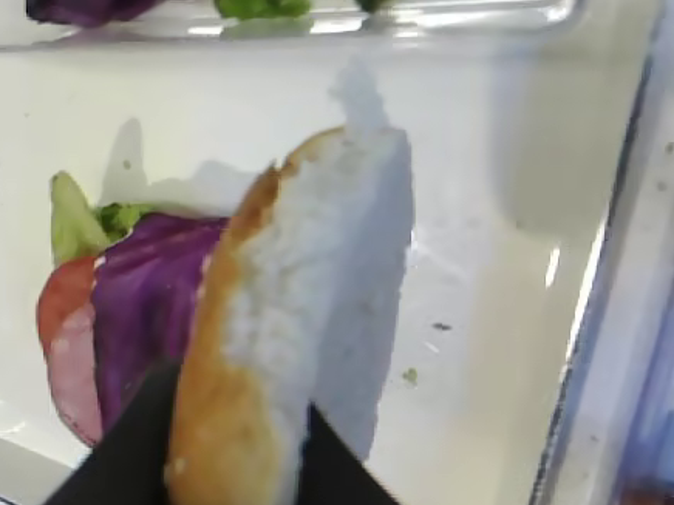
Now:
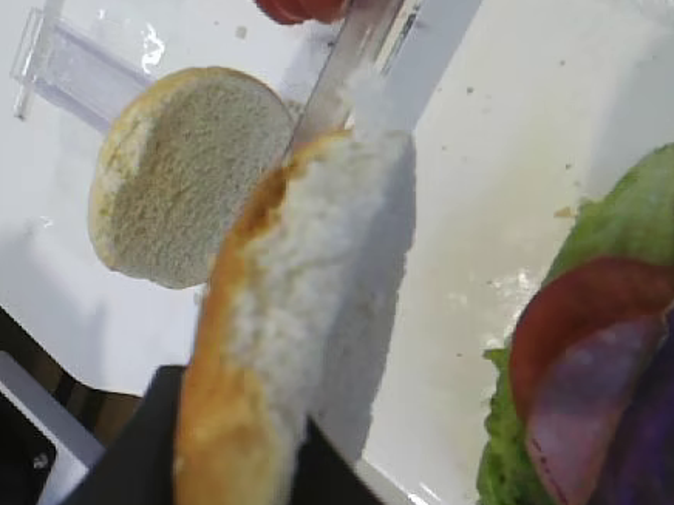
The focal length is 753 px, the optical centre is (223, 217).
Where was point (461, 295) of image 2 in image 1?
hidden
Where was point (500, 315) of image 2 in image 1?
hidden
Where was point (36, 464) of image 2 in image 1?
out of view
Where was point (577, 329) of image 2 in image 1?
[56, 324]
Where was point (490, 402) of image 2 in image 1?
hidden
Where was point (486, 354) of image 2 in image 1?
hidden
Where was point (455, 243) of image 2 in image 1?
[25, 268]
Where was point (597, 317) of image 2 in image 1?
[63, 311]
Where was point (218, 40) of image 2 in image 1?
out of view
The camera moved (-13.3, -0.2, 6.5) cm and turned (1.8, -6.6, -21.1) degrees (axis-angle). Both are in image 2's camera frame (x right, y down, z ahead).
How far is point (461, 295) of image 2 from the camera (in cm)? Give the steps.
Match in image 1: hidden, so can't triangulate
Depth by eye ≈ 26.5 cm
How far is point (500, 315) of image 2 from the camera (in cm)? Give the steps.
Match in image 1: hidden, so can't triangulate
Depth by eye ≈ 25.8 cm
